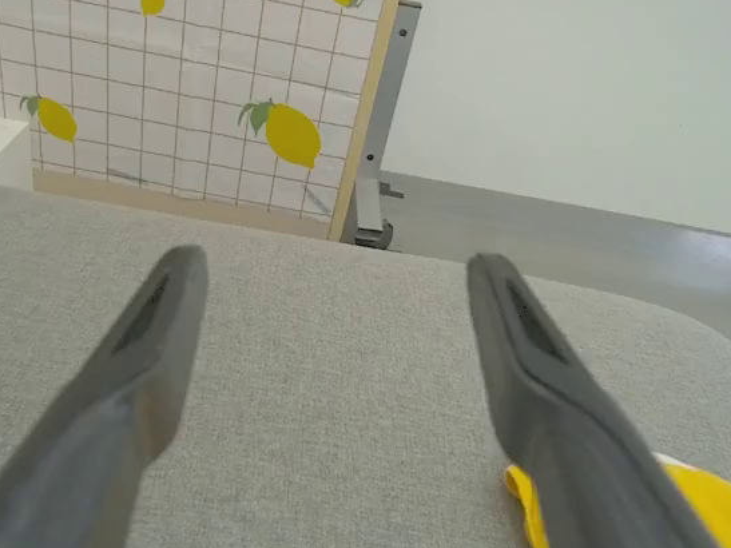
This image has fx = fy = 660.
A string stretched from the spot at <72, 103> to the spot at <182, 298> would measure 900 mm.
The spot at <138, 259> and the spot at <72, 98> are 593 mm apart.
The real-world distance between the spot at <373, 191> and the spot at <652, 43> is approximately 482 mm.
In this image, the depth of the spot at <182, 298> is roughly 95 mm.
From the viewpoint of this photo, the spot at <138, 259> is 395 mm away.
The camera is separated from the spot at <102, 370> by 81 mm.
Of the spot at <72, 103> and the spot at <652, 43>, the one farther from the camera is the spot at <652, 43>.
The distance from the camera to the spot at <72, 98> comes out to 871 mm.
